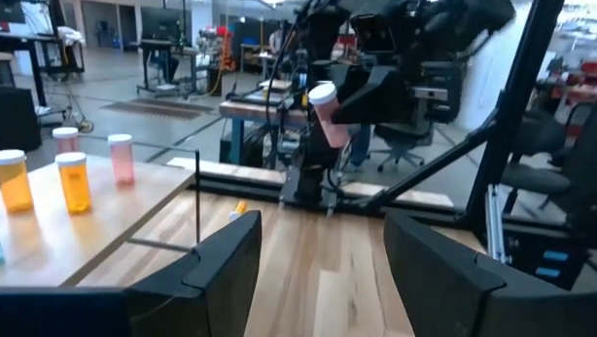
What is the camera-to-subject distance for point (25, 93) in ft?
9.311

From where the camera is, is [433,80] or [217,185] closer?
[433,80]

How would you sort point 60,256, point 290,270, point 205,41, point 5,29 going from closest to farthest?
point 60,256 → point 290,270 → point 5,29 → point 205,41

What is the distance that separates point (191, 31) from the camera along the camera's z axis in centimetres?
500.5

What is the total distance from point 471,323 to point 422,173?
614mm

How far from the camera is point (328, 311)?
43.0cm

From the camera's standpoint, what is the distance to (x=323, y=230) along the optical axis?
622 millimetres

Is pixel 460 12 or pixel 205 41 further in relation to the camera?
pixel 205 41

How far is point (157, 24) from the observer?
496.5 centimetres

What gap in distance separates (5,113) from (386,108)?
11.603 ft

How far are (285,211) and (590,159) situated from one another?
2.487 m

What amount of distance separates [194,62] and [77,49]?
1.672 meters

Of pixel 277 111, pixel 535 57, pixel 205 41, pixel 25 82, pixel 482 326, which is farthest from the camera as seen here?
pixel 205 41

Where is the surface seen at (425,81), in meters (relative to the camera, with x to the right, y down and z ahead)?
(0.128, -0.088, 0.317)

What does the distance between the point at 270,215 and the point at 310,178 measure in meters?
0.118

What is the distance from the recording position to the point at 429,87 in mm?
311

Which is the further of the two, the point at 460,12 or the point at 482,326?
the point at 460,12

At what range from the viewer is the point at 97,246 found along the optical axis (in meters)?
0.289

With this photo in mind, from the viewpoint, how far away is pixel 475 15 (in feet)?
0.973

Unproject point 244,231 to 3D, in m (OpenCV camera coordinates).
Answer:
(-0.015, 0.017, 0.086)

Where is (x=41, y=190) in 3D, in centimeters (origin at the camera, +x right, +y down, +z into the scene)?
(-30.8, 2.6, 37.5)

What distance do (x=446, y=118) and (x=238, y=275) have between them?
29.6 cm

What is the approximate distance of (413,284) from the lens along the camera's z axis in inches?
3.38
